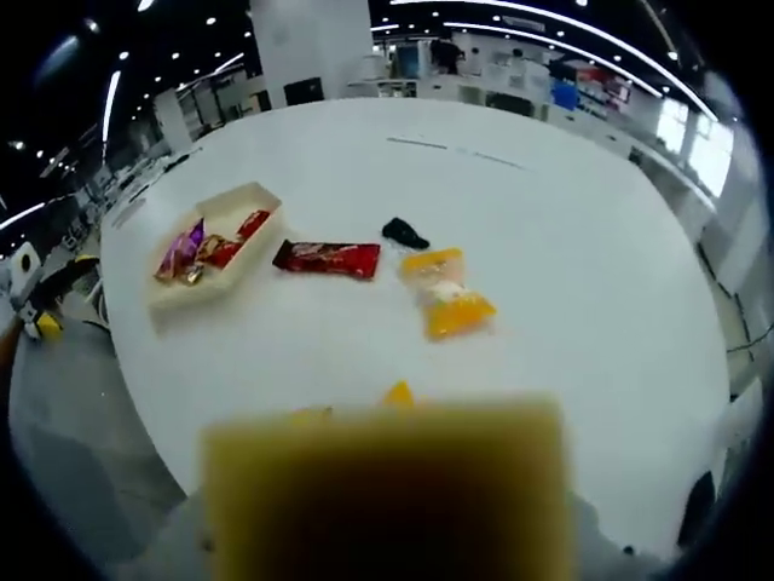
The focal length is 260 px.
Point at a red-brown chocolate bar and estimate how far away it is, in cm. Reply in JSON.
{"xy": [327, 258], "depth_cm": 21.5}
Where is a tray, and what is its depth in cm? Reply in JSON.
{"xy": [215, 260], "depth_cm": 23.0}
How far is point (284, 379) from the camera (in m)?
0.16
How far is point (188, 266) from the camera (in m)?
0.23
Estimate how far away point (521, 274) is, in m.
0.20
